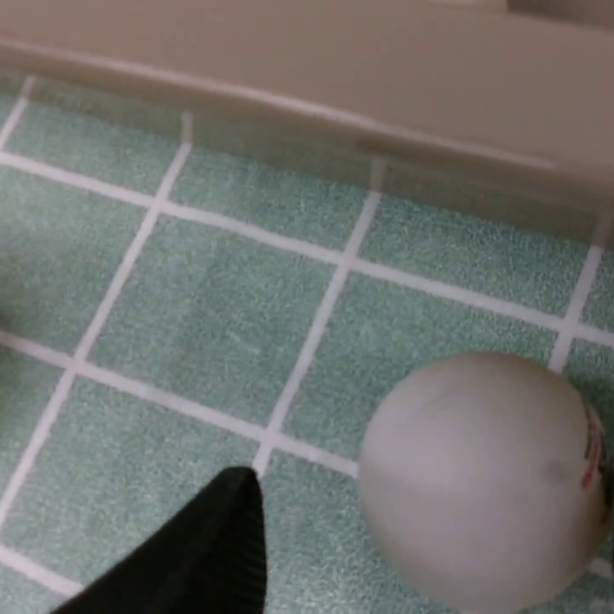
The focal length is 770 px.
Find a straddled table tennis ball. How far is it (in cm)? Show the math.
Position in the image: (483, 454)
Opposite edges: (359, 482), (609, 482)
Span in the image = 609 - 359 = 250 px
Physical span ≈ 3.6 cm
Distance from the camera = focal length × physical span / span in the image = 770 × 3.6 / 250 = 11.1 cm
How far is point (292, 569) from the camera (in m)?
0.14
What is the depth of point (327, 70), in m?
0.06
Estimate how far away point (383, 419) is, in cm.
11.3
